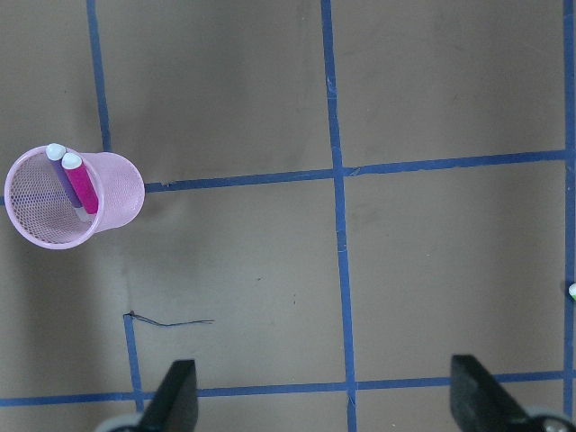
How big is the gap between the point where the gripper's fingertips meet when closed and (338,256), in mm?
298

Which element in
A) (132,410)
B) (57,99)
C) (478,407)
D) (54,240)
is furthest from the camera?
(132,410)

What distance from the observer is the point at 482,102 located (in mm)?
427

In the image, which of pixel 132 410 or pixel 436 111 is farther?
pixel 132 410

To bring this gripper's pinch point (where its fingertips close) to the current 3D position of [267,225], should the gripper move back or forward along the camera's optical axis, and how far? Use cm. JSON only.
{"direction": "forward", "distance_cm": 29.5}

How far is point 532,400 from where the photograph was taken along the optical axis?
1.519 ft

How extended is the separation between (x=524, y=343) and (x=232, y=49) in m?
0.444

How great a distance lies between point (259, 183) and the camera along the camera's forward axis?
1.474 ft

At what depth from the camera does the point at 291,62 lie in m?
0.432

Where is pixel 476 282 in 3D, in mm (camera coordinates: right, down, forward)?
(201, 71, 450)

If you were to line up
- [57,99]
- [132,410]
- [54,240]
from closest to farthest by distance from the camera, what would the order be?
[54,240], [57,99], [132,410]

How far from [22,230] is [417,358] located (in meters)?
0.415

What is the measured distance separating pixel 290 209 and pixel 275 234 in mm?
32

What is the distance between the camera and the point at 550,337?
45.3 centimetres

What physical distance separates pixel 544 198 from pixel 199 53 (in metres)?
0.390

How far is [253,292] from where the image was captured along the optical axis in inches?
18.32

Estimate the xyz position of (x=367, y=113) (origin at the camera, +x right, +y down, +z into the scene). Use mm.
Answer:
(81, -106, 434)

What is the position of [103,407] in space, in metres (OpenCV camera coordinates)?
(-0.220, 0.226, 0.492)

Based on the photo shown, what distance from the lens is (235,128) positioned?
443mm

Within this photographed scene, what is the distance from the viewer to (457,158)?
1.427 ft

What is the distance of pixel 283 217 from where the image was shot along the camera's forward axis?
45.3 cm

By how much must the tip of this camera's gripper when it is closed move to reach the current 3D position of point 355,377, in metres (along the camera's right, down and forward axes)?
(0.063, 0.124, 0.311)

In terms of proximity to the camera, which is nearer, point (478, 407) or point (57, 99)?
point (478, 407)

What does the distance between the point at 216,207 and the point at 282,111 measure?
0.409 ft

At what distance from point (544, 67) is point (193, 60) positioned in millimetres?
357

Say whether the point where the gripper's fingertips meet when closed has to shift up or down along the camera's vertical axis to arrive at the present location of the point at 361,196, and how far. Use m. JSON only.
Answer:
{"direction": "up", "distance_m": 0.078}

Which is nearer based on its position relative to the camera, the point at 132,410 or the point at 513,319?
the point at 513,319
